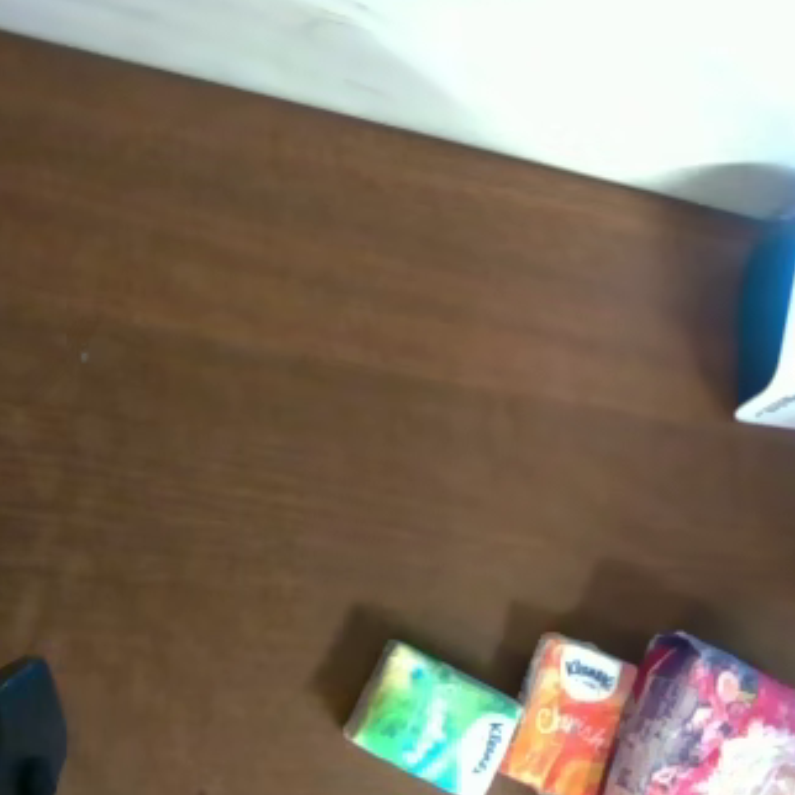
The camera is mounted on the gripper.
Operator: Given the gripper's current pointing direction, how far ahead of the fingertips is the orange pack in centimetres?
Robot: 24.6 cm
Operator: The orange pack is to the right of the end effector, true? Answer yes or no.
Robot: yes
